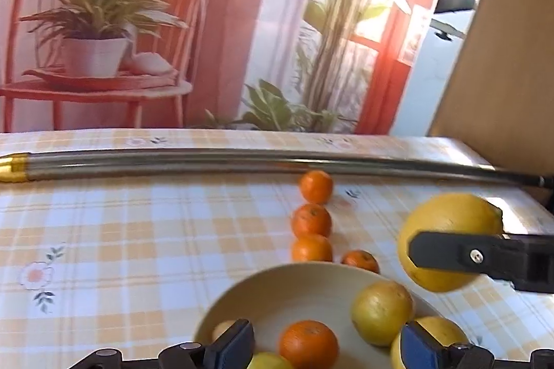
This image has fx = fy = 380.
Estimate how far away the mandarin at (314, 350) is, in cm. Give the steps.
Real span ≈ 3.8 cm
Edges: (288, 326), (332, 367)
Apparent span = sqrt((332 - 288)^2 + (367 - 326)^2) = 60 px
Depth = focal length * real span / apparent span = 380 * 3.8 / 60 = 24.1 cm
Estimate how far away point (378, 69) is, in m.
0.827
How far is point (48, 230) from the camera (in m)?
0.273
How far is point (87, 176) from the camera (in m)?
0.340
